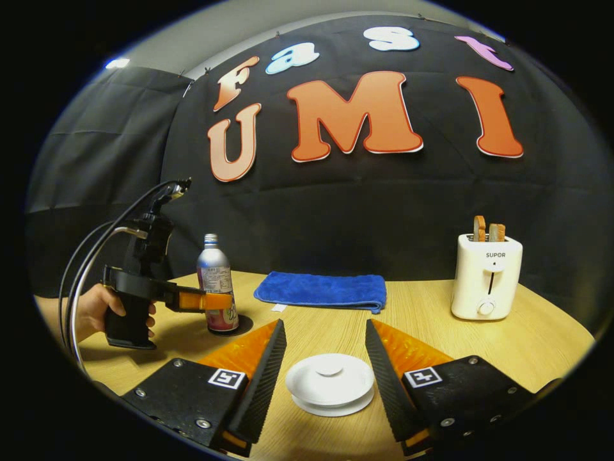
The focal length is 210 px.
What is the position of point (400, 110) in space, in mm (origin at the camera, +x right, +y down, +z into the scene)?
(235, -359, 405)

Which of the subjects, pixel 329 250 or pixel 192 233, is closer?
pixel 329 250

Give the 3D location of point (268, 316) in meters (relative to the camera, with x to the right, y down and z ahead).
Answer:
(-0.085, 0.208, 0.398)

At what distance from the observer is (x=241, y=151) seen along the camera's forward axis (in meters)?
0.66

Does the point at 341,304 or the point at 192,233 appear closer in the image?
the point at 341,304

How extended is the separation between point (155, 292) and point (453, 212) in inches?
24.80

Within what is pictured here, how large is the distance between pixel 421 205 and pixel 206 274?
0.50 meters

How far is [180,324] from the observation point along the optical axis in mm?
340

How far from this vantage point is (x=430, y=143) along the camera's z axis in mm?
399

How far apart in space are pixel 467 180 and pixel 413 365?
51.2 centimetres

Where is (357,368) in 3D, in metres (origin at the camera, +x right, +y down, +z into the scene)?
(0.043, 0.143, 0.142)

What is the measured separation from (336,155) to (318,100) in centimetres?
22.0

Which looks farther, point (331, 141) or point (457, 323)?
point (331, 141)

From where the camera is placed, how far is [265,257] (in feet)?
2.28

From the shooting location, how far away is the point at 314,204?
577mm

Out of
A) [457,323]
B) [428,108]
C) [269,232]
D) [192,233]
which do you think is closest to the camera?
[457,323]

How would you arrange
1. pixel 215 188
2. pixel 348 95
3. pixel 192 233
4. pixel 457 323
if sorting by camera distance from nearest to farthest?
pixel 457 323, pixel 348 95, pixel 215 188, pixel 192 233

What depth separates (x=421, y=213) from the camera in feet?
1.50

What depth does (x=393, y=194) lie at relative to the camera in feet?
1.57

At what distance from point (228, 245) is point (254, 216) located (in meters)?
0.20

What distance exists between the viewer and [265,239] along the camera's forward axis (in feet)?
2.23

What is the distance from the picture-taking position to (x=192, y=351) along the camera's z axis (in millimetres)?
249

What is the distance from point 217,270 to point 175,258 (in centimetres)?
93.6
